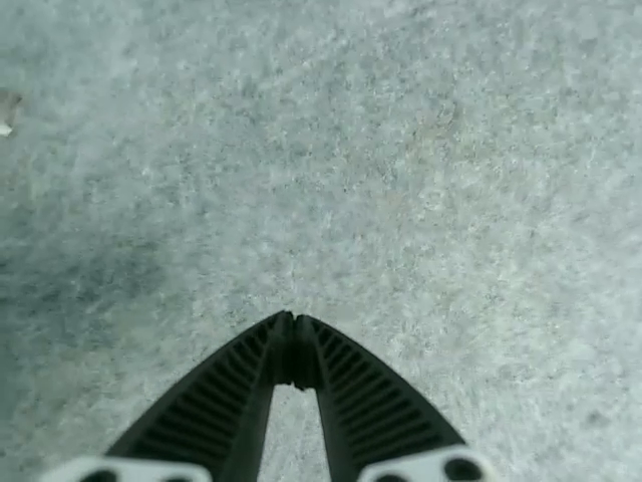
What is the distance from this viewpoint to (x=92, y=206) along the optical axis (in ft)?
0.679

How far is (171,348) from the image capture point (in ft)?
0.694

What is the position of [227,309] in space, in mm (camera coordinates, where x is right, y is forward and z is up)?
(-50, 213, -32)

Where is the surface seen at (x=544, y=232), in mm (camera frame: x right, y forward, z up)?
(105, 226, 5)

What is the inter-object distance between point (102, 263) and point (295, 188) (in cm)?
9.5

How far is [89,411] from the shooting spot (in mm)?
210

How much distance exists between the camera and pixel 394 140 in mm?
218

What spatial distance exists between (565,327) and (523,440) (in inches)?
2.38

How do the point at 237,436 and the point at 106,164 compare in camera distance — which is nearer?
the point at 237,436

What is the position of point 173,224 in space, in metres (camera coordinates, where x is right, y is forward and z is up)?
(-0.074, 0.210, 0.008)

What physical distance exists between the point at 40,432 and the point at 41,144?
0.434 ft

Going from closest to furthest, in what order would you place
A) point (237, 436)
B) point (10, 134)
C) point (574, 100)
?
point (237, 436) < point (10, 134) < point (574, 100)

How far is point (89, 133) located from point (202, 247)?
0.072 meters

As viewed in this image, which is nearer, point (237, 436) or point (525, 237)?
point (237, 436)

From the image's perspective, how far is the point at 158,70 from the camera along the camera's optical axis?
0.682ft

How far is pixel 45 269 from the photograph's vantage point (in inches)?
8.10

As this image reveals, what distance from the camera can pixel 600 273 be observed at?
0.229 metres

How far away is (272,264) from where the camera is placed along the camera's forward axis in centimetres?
21.4

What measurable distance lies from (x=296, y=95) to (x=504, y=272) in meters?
0.132

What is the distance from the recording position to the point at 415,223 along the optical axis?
22.0cm

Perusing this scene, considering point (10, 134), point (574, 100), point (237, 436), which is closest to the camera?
point (237, 436)

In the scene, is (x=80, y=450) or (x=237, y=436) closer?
(x=237, y=436)

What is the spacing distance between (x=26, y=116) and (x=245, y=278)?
12.2 centimetres
